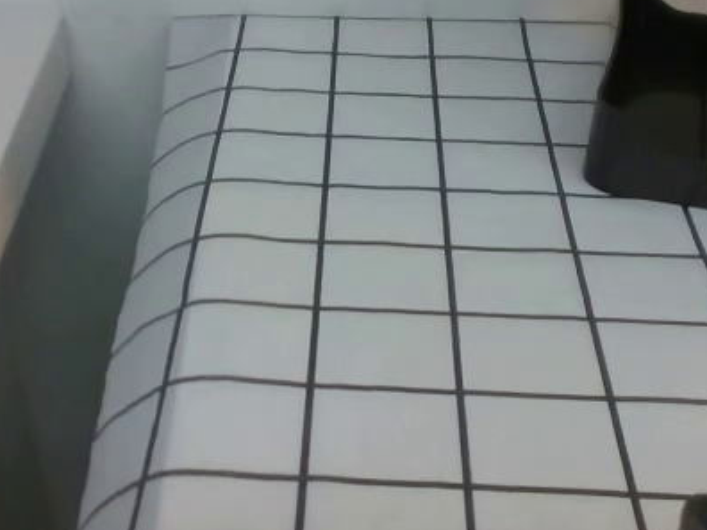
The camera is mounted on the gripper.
### Say which is nearer to the lens: point <654, 198> or point <415, 61>.
A) point <654, 198>
B) point <415, 61>
A) point <654, 198>

### Say which is nearer to the lens: point <497, 472> or point <340, 61>.
A) point <340, 61>
B) point <497, 472>
B) point <497, 472>

### Say which is nearer to the lens: point <631, 25> or point <541, 352>.
A) point <631, 25>
B) point <541, 352>
B) point <541, 352>

### What is the distance between the camera and point <506, 40>?
A) 58.2 centimeters
B) 30.0 centimeters
A) 58.2 centimeters

### Point <631, 25> is how far from point <340, 61>?
A) 7.2 centimeters
B) 10.3 centimeters
C) 14.6 centimeters
C) 14.6 centimeters

### How much is the distance from point <506, 40> to point <415, 61>?
A) 0.8 centimeters
B) 1.6 centimeters
C) 3.0 centimeters
D) 5.7 centimeters
D) 5.7 centimeters

